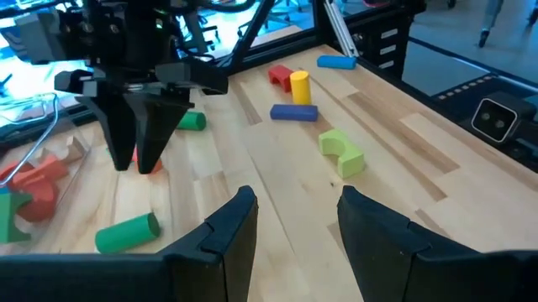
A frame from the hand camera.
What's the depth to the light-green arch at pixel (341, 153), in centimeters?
35.2 centimeters.
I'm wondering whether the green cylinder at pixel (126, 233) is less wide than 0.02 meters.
No.
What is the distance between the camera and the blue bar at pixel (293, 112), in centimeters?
43.6 centimeters.
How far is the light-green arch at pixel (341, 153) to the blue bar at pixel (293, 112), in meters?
0.119 meters.
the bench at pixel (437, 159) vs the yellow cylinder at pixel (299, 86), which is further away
The yellow cylinder.
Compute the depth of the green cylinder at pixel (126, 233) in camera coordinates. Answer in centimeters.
30.3 centimeters.
